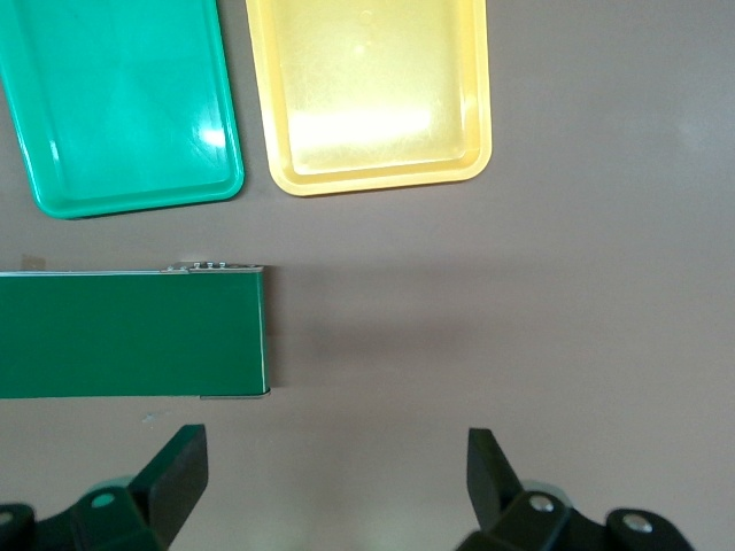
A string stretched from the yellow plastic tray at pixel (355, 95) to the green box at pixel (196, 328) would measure 33.3 centimetres.
